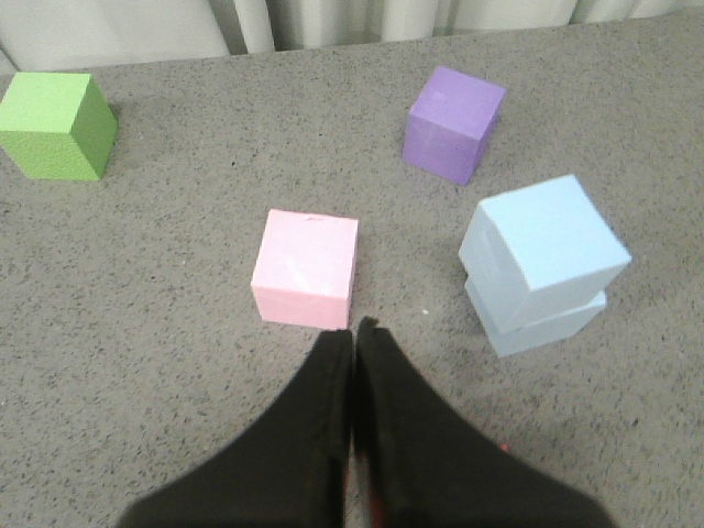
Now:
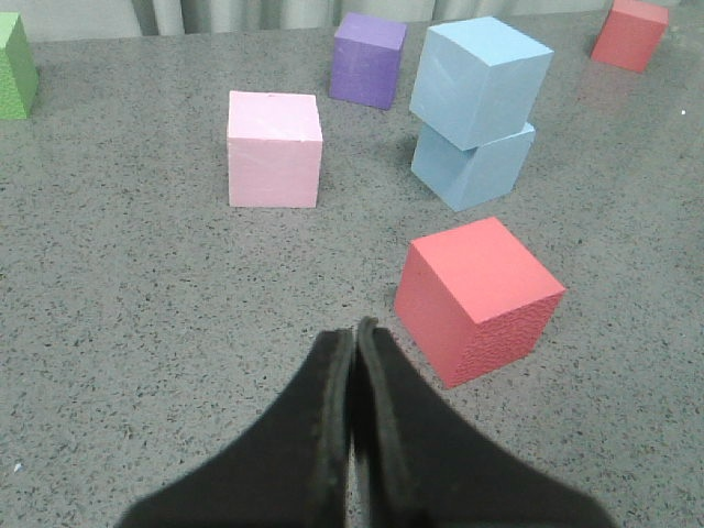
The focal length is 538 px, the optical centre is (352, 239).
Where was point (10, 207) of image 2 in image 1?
[70, 298]
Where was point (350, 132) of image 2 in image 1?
[411, 220]
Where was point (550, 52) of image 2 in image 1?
[626, 259]
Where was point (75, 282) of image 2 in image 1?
[109, 400]
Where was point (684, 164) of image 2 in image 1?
out of view
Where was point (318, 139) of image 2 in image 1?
[342, 292]
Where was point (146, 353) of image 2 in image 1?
hidden
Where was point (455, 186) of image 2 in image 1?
[500, 339]
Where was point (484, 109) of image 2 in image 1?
[528, 309]
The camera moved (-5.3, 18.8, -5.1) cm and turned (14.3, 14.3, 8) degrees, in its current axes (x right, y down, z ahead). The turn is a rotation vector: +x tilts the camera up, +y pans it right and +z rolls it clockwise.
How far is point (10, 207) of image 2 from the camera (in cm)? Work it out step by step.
Match in image 1: (70, 298)
Lens distortion: small
Without the rotation = (70, 298) rotated by (-14.3, -14.3, -8) degrees = (-140, 531)
Shift in y = 531 - 207 = 324 px
Pixels from centre = 531 - 239 = 292 px
Depth = (focal length × move down - pixels from centre × move ahead) / shift = (538 × 18.8 - 292 × (-5.1)) / 324 = (10114.4 - (-1489.2)) / 324 = 11603.6 / 324 = 35.8 cm
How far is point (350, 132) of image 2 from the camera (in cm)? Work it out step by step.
Match in image 1: (411, 220)
Lens distortion: small
Without the rotation = (411, 220) rotated by (-14.3, -14.3, -8) degrees = (282, 358)
Shift in y = 358 - 132 = 226 px
Pixels from centre = 358 - 239 = 119 px
Depth = (focal length × move down - pixels from centre × move ahead) / shift = (538 × 18.8 - 119 × (-5.1)) / 226 = (10114.4 - (-606.9)) / 226 = 10721.3 / 226 = 47.4 cm
